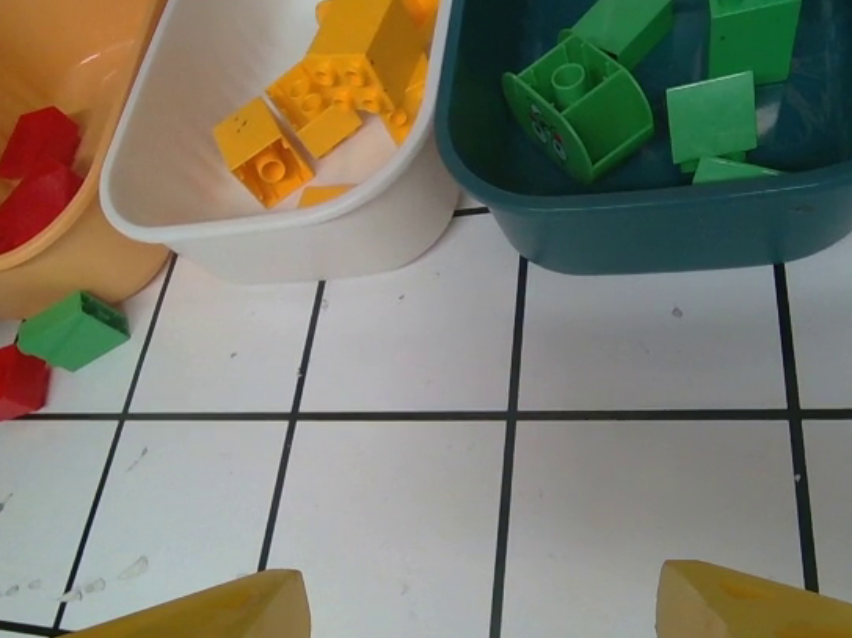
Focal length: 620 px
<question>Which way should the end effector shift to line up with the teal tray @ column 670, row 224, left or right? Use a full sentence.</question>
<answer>Relative to the end effector, the teal tray @ column 670, row 224 falls on the right.</answer>
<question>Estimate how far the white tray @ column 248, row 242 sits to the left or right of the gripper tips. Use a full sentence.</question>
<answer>The side offset from the fingertips to the white tray @ column 248, row 242 works out to 91 mm left.</answer>
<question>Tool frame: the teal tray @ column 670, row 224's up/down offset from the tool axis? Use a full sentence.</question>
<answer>Aligning the fingers with the teal tray @ column 670, row 224, as seen in the wrist camera, takes a vertical move of 27 mm up.</answer>
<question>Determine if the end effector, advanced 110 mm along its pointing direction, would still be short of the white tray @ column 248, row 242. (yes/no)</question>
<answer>yes</answer>
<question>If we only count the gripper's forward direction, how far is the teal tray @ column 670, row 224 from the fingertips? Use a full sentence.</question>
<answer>For the fingertips to be even with the teal tray @ column 670, row 224, the arm must advance 128 mm.</answer>
